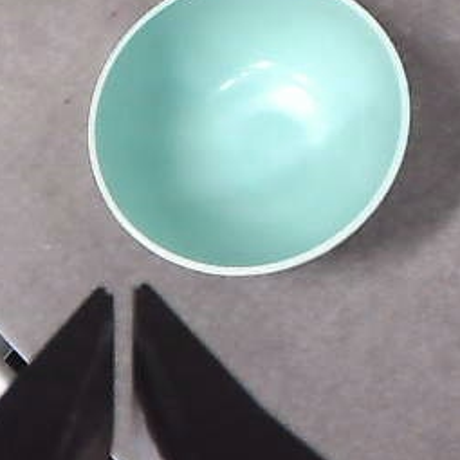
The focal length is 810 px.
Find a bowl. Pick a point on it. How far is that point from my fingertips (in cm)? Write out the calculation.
Where the fingertips would meet: at (125, 313), depth: about 12.3 cm
Bowl: at (251, 110), depth: about 35.8 cm
Forward = object depth - fingertip depth = 35.8 - 12.3 = 23.5 cm
Right of the fingertips: about 5.8 cm
Down from the fingertips: about -3.3 cm
Total distance = sqrt(forward^2 + right^2 + down^2) = sqrt(23.5^2 + 5.8^2 + (-3.3)^2) = 24.4 cm
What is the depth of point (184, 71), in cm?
35.0
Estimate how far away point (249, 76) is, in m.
0.357
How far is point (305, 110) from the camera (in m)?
0.349
